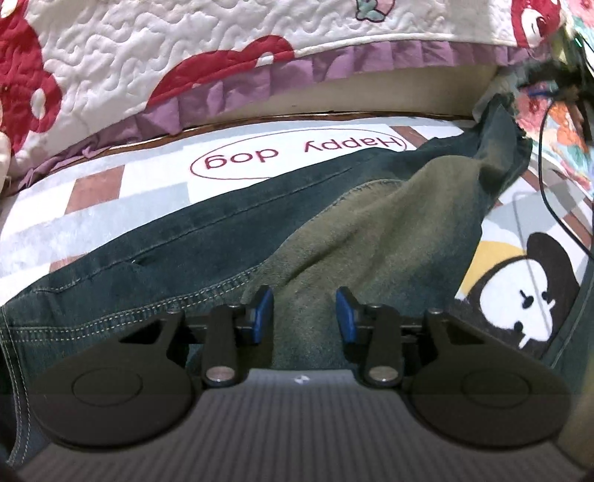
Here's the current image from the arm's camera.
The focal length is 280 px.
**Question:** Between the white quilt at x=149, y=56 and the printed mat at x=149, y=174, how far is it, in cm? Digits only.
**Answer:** 13.8

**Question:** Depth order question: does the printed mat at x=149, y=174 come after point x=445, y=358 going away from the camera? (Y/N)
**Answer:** Y

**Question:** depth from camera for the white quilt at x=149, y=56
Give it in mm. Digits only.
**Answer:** 226

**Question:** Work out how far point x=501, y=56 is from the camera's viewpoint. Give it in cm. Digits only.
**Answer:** 34.0

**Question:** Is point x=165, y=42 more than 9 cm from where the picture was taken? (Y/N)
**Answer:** Y

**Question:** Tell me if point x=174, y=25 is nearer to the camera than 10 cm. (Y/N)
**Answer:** N

